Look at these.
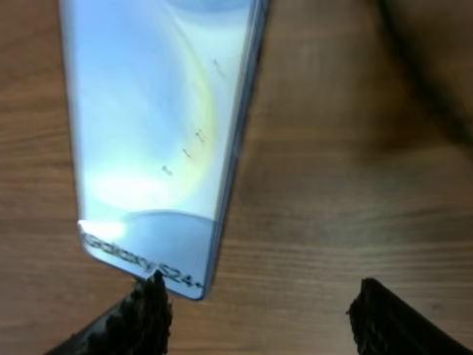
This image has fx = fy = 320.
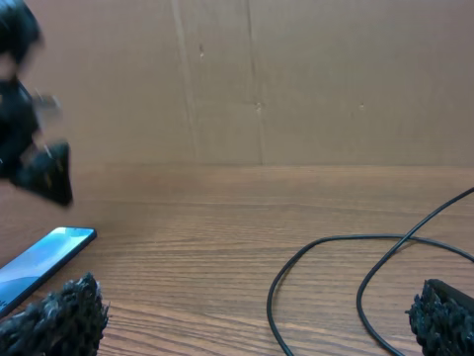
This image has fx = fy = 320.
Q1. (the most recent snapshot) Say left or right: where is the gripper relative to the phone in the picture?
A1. right

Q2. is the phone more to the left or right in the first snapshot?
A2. left

